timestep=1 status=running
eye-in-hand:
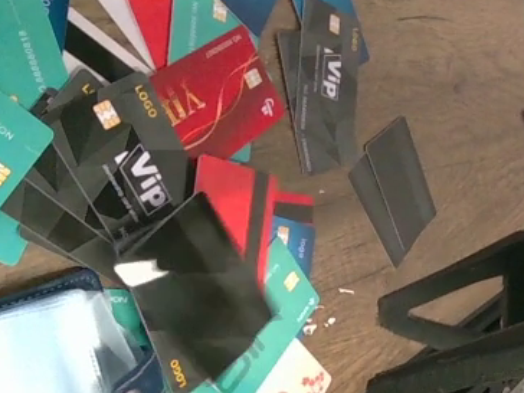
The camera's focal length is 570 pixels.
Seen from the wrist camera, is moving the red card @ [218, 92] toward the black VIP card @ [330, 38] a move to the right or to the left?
right

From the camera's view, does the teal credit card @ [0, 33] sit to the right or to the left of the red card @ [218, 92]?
left

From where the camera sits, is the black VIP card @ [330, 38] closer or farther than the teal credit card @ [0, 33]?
farther

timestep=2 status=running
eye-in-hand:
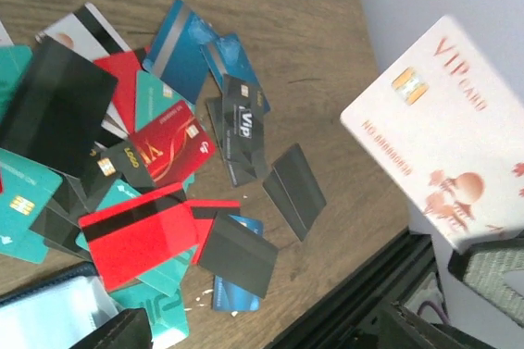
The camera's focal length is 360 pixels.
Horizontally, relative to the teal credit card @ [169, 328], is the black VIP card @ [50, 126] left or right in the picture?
left

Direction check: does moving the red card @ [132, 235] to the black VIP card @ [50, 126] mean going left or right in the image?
left

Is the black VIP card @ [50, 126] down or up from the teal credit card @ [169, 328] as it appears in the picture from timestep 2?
up

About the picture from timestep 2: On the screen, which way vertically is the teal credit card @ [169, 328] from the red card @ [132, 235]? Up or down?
down

